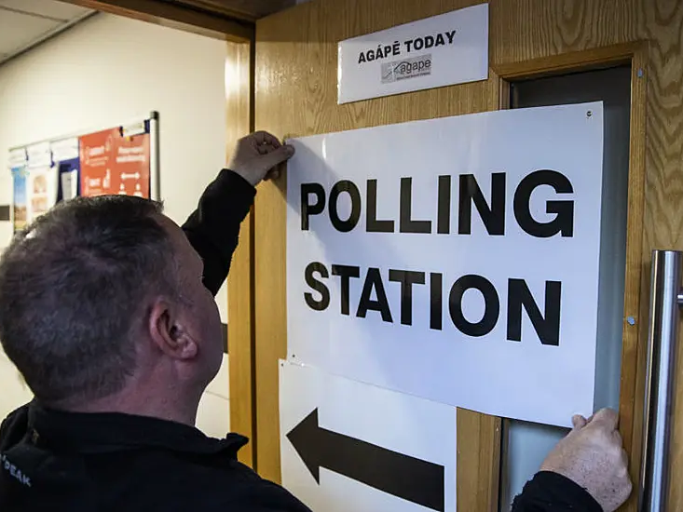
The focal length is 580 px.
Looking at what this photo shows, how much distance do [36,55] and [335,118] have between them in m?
2.19

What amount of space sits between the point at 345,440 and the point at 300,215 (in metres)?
0.48

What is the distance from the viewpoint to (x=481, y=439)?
0.98 m

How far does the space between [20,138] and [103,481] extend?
274 cm

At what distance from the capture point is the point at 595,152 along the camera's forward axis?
845mm

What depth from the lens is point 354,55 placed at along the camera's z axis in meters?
1.12

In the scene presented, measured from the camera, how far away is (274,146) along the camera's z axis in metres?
1.25

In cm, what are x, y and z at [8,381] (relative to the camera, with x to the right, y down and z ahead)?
(-184, 70, 322)

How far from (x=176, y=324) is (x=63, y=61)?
7.10 feet

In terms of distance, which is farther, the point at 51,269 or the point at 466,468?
the point at 466,468

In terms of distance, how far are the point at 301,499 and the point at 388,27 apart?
1.01m

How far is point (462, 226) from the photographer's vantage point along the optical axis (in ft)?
3.23

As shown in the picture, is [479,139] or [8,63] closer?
[479,139]

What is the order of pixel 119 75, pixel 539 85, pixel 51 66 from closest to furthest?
1. pixel 539 85
2. pixel 119 75
3. pixel 51 66

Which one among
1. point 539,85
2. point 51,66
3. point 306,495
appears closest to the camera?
point 539,85

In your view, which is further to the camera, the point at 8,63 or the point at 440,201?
the point at 8,63

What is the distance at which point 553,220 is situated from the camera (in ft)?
2.91

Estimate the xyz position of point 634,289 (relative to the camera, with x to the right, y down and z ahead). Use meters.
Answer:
(0.41, 0.05, 0.80)

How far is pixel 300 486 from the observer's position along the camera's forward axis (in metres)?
1.28

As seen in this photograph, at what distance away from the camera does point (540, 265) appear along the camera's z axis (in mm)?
902

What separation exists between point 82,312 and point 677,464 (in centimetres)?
82

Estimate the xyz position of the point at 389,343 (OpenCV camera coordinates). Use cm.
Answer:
(9, 17, 111)

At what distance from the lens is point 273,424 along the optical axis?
1333 millimetres
